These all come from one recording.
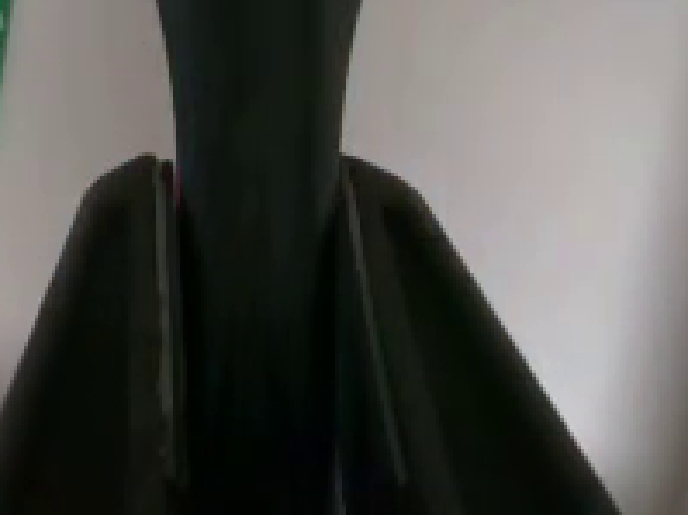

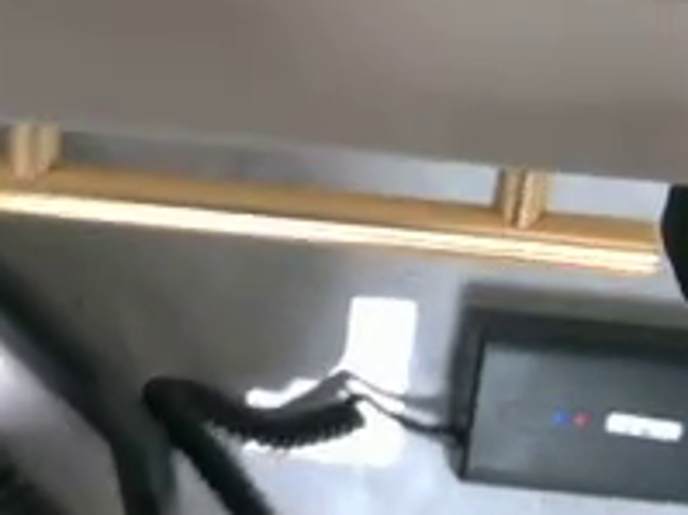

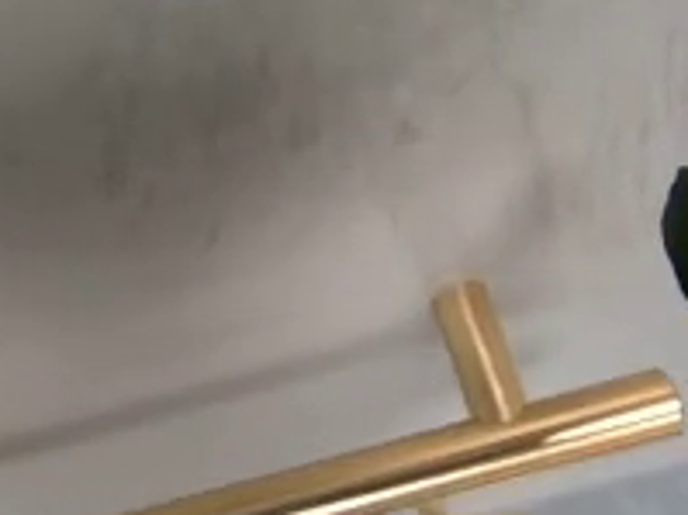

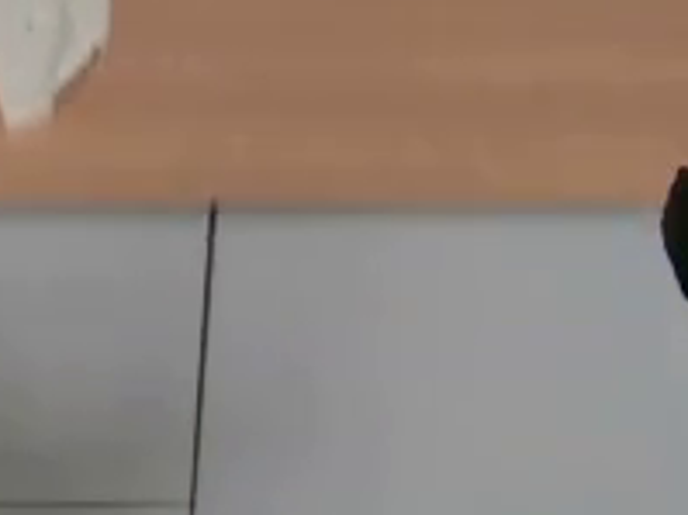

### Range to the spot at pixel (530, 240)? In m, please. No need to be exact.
0.38

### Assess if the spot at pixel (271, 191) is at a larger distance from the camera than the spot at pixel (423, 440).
no

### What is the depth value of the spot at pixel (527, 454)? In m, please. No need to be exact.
0.52

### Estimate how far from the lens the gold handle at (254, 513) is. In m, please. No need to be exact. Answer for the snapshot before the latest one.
0.21

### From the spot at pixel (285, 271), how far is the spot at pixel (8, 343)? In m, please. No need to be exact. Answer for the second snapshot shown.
0.29

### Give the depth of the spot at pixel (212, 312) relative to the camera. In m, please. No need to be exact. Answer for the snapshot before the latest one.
0.22

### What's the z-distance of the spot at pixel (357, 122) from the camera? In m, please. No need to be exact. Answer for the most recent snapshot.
0.36

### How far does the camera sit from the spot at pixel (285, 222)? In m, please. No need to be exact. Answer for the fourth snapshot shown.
0.36

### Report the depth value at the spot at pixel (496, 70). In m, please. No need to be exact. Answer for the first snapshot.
0.35

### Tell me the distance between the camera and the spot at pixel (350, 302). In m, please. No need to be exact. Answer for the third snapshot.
0.23

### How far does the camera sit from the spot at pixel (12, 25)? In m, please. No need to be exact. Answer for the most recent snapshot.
0.34

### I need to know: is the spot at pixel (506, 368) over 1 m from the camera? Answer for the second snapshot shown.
no

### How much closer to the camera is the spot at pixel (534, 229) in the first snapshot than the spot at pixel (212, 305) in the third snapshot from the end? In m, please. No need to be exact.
0.35

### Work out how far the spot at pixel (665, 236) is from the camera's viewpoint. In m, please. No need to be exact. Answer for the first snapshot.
0.37

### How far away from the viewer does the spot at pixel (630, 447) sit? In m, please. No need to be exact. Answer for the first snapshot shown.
0.37

